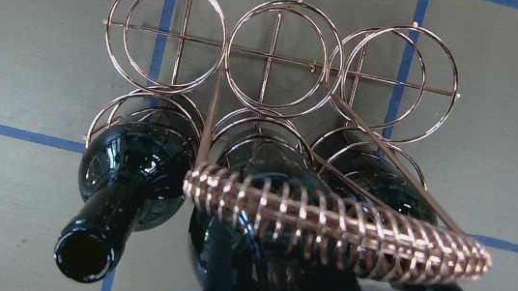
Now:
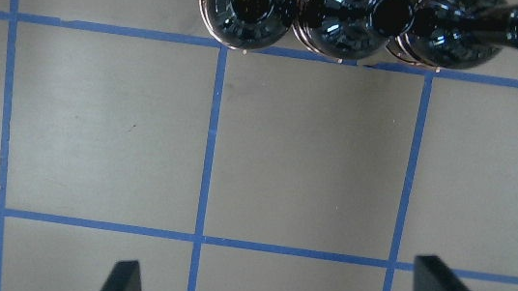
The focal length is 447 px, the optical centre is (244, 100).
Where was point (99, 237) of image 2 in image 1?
out of view
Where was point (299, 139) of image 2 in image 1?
hidden
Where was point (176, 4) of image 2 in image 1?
[84, 110]
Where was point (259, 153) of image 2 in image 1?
[166, 283]
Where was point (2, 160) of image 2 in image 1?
out of view
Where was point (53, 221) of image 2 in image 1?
out of view
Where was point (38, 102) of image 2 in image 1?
out of view
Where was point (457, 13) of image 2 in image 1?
hidden
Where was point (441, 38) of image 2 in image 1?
hidden
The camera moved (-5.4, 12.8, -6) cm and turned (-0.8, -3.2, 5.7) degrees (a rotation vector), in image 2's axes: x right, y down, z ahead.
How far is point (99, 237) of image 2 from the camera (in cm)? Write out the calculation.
In image 1: out of view, so can't triangulate
Depth by eye ≈ 55.1 cm
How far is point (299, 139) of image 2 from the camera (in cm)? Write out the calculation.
In image 1: hidden, so can't triangulate
Depth by eye ≈ 52.6 cm
